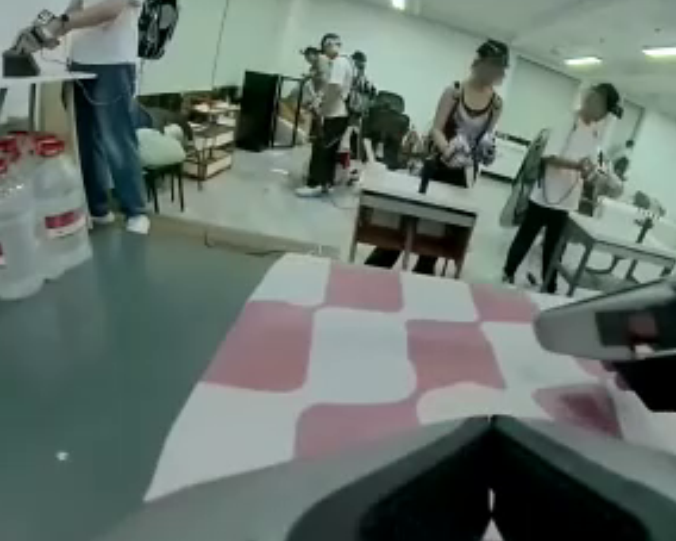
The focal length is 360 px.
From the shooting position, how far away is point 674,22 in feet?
6.786

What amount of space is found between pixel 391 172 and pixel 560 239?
1195 mm

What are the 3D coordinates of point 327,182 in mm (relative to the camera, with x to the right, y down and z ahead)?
(-138, -932, 3923)

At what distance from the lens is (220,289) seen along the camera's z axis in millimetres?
1674

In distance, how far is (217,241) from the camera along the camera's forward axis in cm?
225.3

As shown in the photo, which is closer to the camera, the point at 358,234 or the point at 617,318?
the point at 617,318

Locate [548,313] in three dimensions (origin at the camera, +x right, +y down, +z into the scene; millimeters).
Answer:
(121, 28, 185)

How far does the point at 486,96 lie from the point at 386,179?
70.7 cm

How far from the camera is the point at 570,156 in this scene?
1.842 meters

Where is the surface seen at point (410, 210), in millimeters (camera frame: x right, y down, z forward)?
(333, -284, 1689)

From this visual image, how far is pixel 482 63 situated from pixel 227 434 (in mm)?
1894

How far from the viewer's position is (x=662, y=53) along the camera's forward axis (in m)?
2.325

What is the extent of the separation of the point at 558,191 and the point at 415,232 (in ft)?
3.264

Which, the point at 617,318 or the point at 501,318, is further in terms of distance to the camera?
the point at 501,318

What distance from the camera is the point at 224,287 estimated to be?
1695mm

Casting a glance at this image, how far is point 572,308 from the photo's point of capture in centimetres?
16.7

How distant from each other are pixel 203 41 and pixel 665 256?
4914 millimetres

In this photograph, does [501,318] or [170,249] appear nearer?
[501,318]

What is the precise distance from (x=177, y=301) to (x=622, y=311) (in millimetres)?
1636

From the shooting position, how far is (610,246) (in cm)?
158.6

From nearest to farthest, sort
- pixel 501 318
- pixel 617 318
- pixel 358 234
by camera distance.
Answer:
pixel 617 318
pixel 501 318
pixel 358 234

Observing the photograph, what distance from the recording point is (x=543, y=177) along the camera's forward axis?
1999 mm

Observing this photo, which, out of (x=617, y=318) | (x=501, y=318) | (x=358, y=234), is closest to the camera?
(x=617, y=318)
